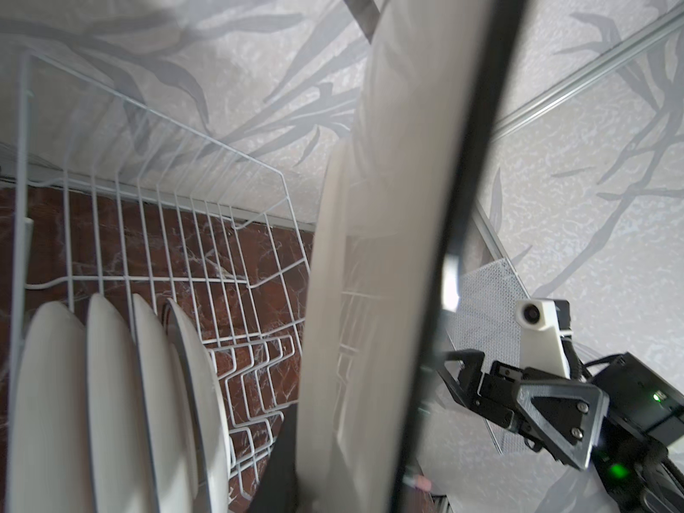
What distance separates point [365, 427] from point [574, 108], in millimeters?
863 mm
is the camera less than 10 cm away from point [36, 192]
no
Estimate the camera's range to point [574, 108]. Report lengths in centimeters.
67.4 cm
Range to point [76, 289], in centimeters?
28.6 cm
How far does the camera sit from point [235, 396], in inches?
15.3 in
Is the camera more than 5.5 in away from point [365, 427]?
no
